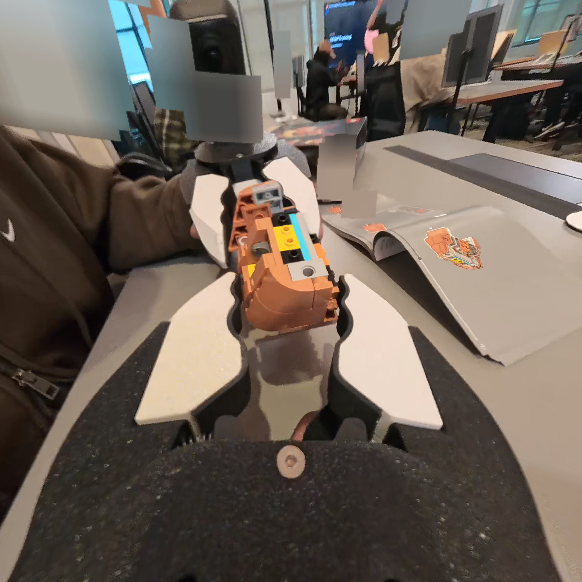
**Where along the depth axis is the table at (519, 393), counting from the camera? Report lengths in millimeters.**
164mm

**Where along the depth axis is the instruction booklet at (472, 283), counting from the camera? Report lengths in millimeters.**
213mm

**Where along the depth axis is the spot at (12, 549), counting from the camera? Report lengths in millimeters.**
139mm

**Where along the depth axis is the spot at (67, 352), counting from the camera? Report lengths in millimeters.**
236mm

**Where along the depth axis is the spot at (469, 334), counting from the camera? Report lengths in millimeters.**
189mm

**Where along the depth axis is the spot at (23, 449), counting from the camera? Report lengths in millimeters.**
175mm

